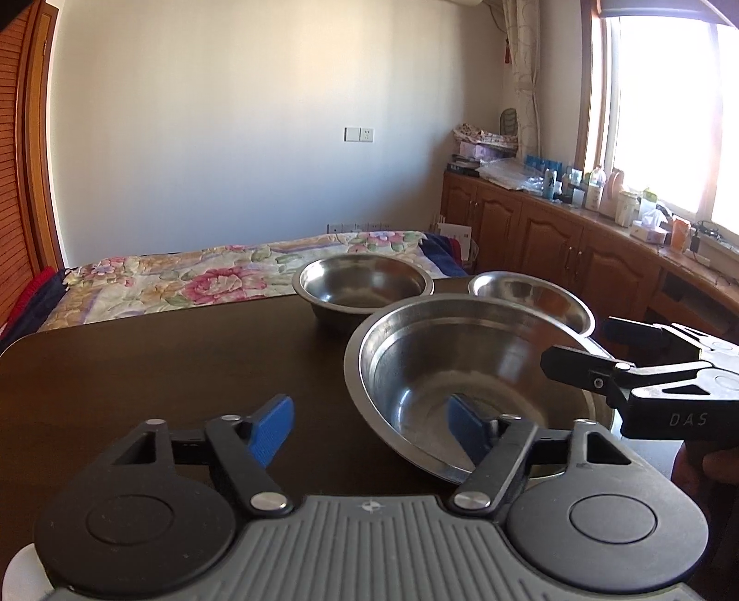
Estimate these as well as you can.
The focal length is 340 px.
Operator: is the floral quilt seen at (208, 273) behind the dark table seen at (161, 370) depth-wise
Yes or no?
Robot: yes
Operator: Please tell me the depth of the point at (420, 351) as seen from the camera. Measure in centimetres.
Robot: ~23.9 centimetres
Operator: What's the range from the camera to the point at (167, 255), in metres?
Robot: ~1.119 metres
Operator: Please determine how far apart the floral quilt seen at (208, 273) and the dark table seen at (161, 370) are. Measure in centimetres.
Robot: ~86.9 centimetres
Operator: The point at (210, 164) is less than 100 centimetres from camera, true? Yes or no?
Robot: no
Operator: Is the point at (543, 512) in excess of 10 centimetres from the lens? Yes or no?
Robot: no
